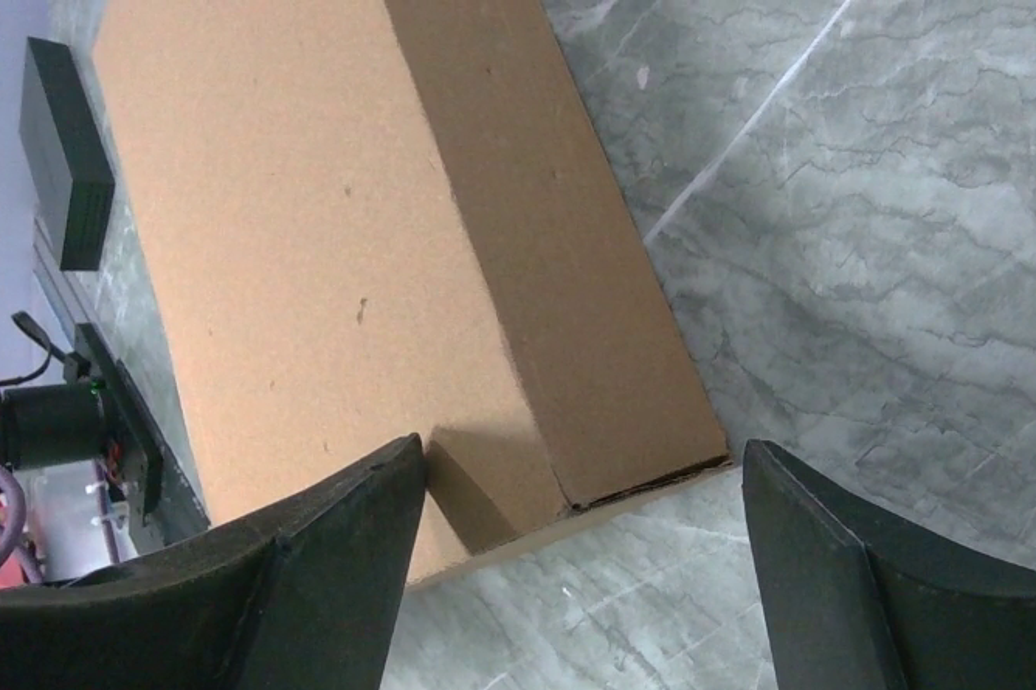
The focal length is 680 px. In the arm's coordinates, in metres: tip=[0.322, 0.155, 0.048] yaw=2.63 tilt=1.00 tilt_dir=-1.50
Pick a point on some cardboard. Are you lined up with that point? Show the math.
Cardboard: pixel (405, 286)
Spot straight below the gripper: (586, 453)
Error right in the picture ≈ -0.031 m
Error up in the picture ≈ 0.037 m
Picture right, in the arm's axes = (cos(yaw), sin(yaw)) = (cos(2.63), sin(2.63)) = (-0.872, 0.490)
Picture up, in the arm's axes = (-sin(yaw), cos(yaw)) = (-0.490, -0.872)
Move = error right · picture right + error up · picture up = -0.031 · (-0.872, 0.490) + 0.037 · (-0.490, -0.872) = (0.009, -0.047) m
New position = tip + move = (0.322, 0.155) + (0.009, -0.047) = (0.331, 0.108) m
Distance to move = √(0.009² + (-0.047)²) = 0.048 m
Lined up (within 0.02 m)? 0.048 ≥ 0.02, so no
